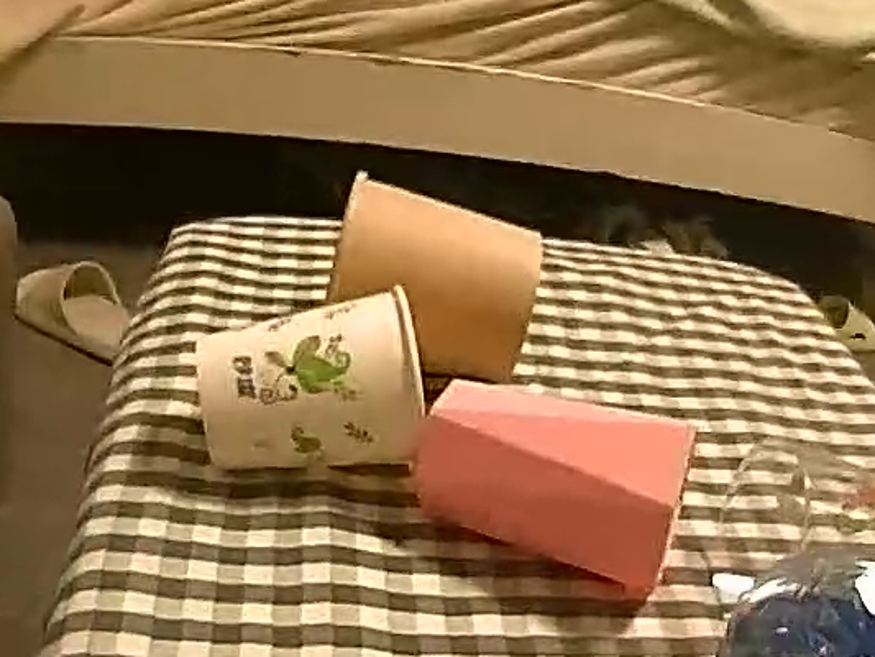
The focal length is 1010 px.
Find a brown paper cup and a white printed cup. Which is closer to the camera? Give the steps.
Brown paper cup: at (468, 271), depth ≈ 41.9 cm
White printed cup: at (312, 390), depth ≈ 36.2 cm
Depths: 36.2 < 41.9
Closer to the camera: white printed cup
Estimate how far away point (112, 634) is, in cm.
32.0
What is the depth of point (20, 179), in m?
1.72
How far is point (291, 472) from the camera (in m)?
0.40
